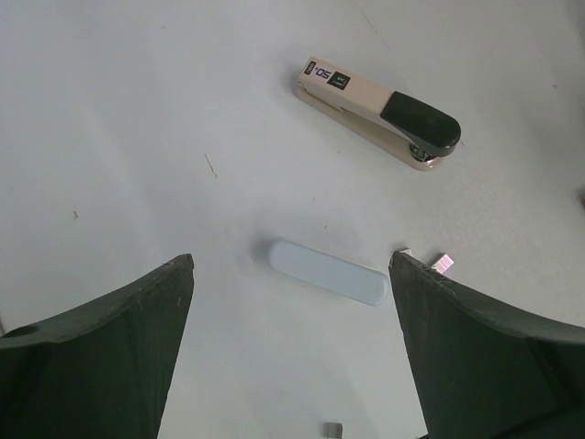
the shell at column 291, row 259 depth estimate (cm) = 29.6
lens-to-point column 46, row 125 distance (cm) = 34.4
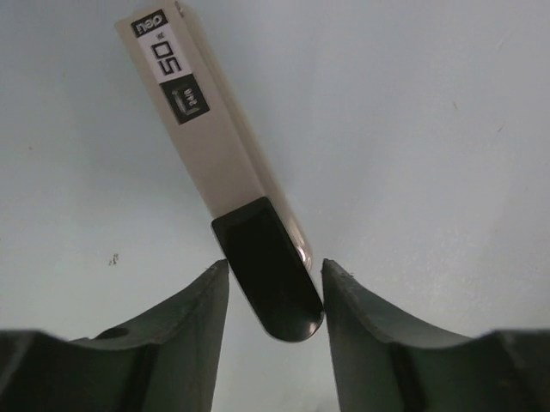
the white bar at column 216, row 146 depth estimate (cm) = 12.0
lens-to-point column 101, row 247 distance (cm) = 17.1
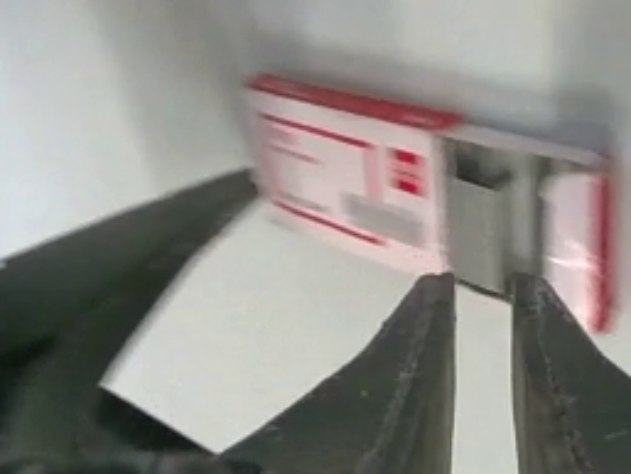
the box at column 357, row 178 depth estimate (cm) = 22.5
lens-to-point column 546, row 146 distance (cm) = 18.9
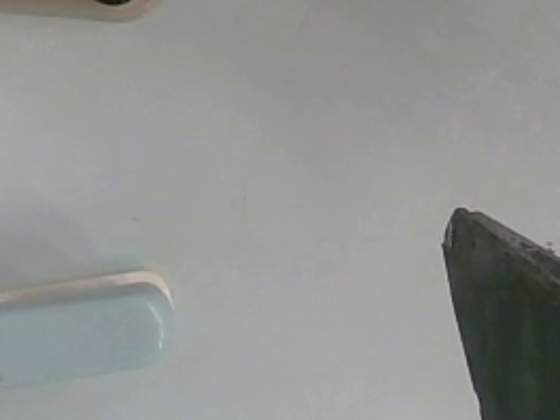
point column 357, row 395 depth estimate (cm) = 35.9
lens-to-point column 295, row 43 distance (cm) = 34.3
